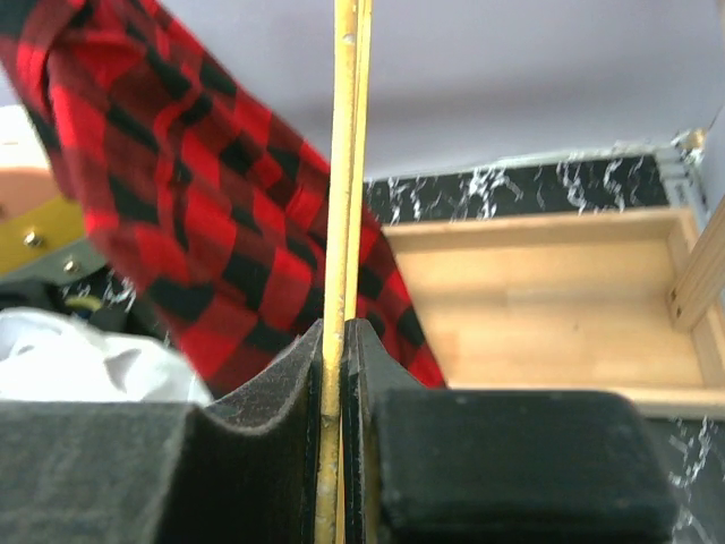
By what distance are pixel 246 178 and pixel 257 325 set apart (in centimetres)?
18.4

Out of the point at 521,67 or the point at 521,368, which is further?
the point at 521,67

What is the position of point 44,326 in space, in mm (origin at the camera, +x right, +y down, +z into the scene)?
(-329, 52, 455)

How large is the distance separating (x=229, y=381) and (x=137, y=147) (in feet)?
0.528

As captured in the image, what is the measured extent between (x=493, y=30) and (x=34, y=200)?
0.673m

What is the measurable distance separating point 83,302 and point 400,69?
0.504 meters

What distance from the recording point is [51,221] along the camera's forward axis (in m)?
0.669

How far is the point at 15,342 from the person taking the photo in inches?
17.93

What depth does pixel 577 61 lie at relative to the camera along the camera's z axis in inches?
22.49

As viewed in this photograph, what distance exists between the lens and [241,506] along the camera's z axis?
50mm

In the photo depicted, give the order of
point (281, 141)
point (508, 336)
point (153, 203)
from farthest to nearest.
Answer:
point (508, 336)
point (281, 141)
point (153, 203)

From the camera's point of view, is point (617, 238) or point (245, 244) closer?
point (245, 244)

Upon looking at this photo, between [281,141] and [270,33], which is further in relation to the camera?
[270,33]

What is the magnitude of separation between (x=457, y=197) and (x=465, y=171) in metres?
0.054

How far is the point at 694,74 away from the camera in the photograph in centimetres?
56.9

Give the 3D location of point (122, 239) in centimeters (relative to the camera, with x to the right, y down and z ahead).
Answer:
(-12.5, -1.9, 23.1)

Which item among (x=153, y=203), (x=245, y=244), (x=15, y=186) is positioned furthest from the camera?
(x=15, y=186)

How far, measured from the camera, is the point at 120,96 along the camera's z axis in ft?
0.956

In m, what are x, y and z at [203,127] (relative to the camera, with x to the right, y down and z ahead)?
(-0.132, -0.122, 0.365)

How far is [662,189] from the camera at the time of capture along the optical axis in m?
0.605

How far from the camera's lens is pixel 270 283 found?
0.357 m

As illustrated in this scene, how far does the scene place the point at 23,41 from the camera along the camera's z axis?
244 mm

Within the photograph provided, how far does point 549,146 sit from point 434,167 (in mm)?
179
